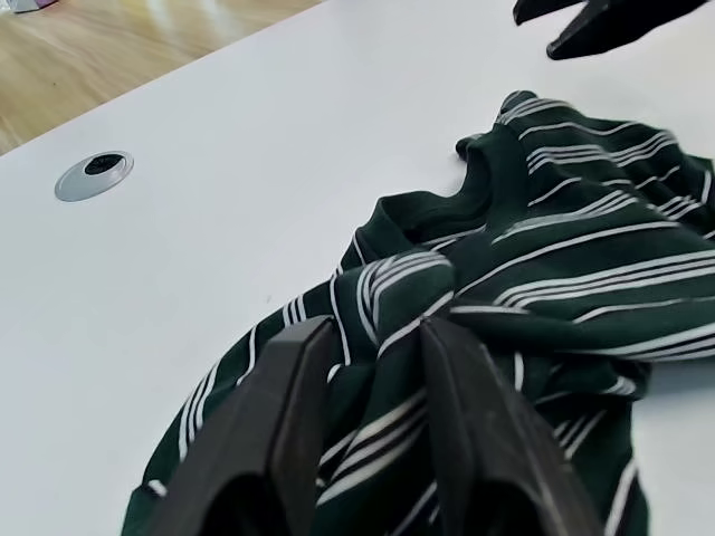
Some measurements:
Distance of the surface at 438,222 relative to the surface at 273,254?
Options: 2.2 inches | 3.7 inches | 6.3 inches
3.7 inches
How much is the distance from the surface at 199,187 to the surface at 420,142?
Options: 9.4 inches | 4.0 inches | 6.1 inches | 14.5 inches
6.1 inches
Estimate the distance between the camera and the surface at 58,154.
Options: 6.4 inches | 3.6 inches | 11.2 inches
11.2 inches
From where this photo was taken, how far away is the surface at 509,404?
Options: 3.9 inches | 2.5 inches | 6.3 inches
2.5 inches
